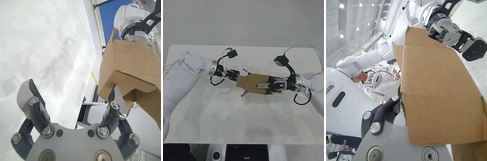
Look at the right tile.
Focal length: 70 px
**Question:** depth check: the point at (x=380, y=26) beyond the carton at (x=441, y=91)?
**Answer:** Yes.

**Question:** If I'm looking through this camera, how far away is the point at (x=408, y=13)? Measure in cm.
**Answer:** 24.6

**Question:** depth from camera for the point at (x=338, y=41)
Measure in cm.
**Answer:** 398.3

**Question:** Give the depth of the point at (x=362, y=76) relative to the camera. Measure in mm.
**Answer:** 835

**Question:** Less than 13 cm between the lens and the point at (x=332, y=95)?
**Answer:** No.

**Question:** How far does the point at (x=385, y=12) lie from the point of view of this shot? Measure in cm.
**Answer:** 533.6

